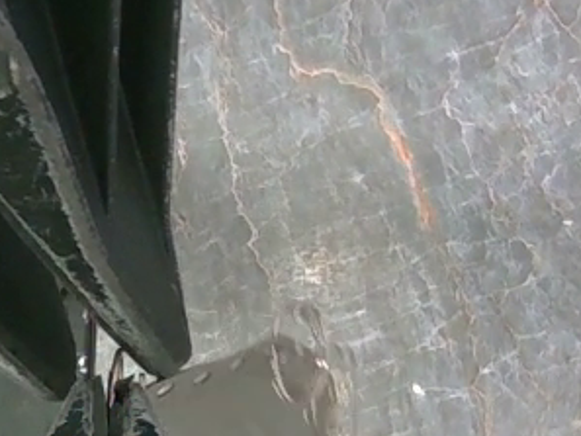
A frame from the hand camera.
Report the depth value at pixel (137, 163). 15.5 cm
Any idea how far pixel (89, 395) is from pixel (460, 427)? 31.5 cm
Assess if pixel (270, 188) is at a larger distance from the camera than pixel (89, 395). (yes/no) yes
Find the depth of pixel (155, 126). 15.7 cm
